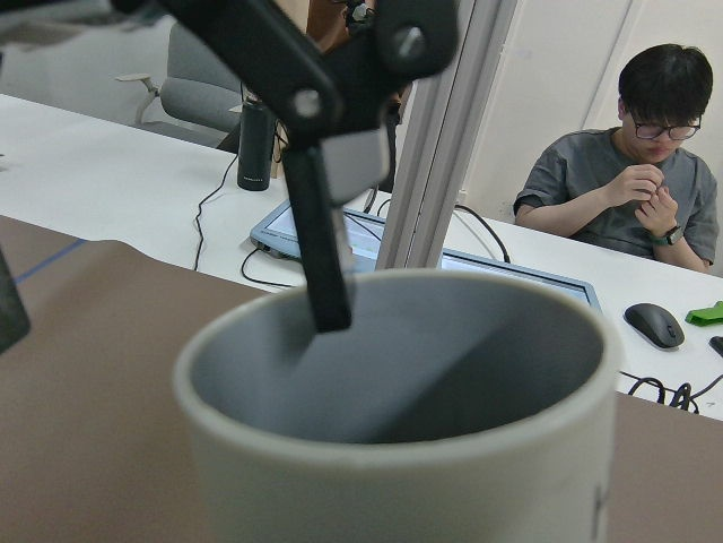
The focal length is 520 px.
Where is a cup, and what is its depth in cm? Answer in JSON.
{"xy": [447, 419], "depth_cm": 14.3}
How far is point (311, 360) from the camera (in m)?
0.135
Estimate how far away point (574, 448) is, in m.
0.082
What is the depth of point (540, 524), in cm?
8.4
